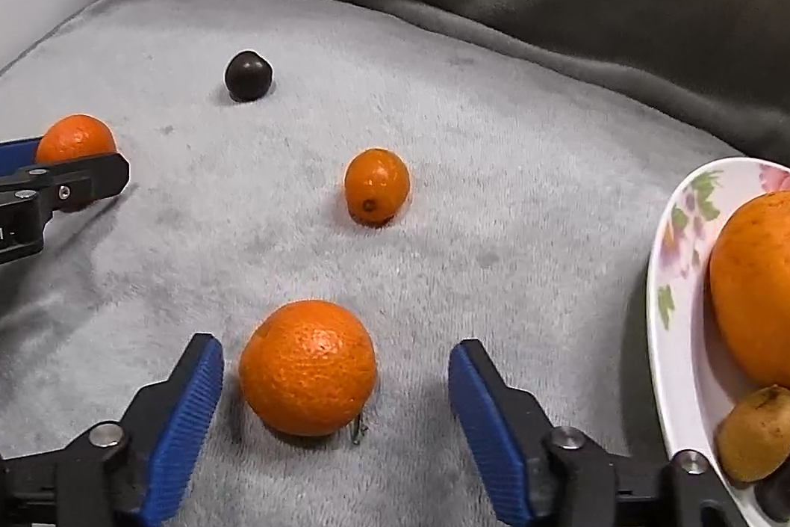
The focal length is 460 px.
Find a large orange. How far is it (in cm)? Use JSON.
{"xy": [305, 371], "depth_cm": 10.5}
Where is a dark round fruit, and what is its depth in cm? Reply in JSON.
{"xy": [247, 75], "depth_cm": 21.5}
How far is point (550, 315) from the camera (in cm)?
13.6
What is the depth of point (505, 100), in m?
0.206
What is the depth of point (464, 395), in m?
0.101
